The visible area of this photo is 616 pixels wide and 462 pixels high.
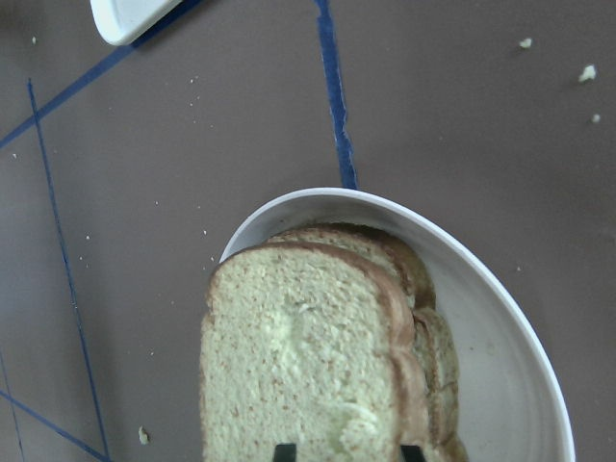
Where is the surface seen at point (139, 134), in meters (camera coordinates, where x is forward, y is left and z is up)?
(0.350, 0.134, 0.075)

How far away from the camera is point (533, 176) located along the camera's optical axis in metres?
0.17

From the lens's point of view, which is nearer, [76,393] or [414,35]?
[414,35]

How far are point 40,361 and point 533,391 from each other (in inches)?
26.18

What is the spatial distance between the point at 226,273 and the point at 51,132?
1.162 feet

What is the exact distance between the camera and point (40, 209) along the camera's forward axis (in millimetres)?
522

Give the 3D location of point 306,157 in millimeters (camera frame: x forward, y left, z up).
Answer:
(241, 1, 39)

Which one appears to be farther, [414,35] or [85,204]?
[85,204]

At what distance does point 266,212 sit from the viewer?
22.8cm

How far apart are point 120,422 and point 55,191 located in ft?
0.85

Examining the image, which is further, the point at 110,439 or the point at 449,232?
the point at 110,439

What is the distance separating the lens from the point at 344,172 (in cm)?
22.6

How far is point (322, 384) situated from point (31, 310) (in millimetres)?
590

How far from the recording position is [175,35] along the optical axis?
298 mm

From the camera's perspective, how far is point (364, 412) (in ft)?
0.55

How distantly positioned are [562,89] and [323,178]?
115 millimetres

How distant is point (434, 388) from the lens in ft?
0.60

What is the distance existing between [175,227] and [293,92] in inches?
6.03

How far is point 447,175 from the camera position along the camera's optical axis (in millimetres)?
191

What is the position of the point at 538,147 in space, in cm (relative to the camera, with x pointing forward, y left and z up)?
(16.6, -8.6, 3.1)

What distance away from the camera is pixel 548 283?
0.562ft

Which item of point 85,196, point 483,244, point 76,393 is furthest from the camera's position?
point 76,393

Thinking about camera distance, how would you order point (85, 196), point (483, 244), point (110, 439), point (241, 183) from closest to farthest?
1. point (483, 244)
2. point (241, 183)
3. point (85, 196)
4. point (110, 439)
